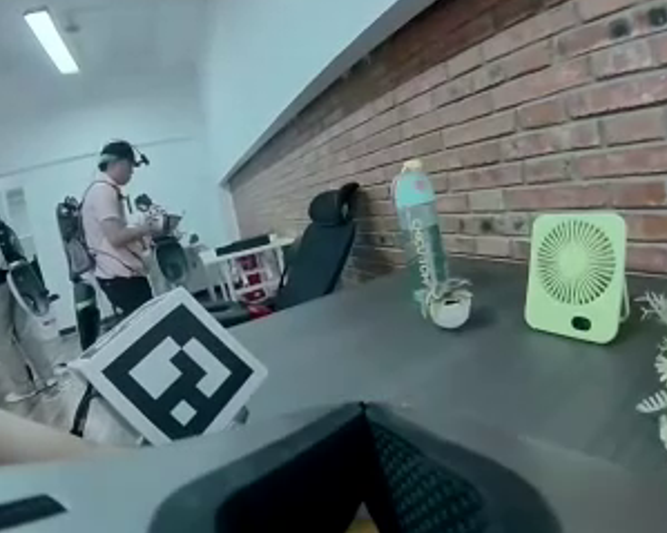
[request] Please report the distance between the lens and the surface at (581, 7). [cm] Round it. Leave out the unit.
[reply] 41
[request] From this vantage point, how far off is the surface at (132, 349), in cm? Round it. Leave out the unit.
[reply] 14
[request] Camera distance of the surface at (206, 391), in cm? Round it. Leave out the unit.
[reply] 15
[request] how far apart the surface at (206, 391) and the surface at (476, 333)
[cm] Round it. Leave out the unit.
[reply] 42
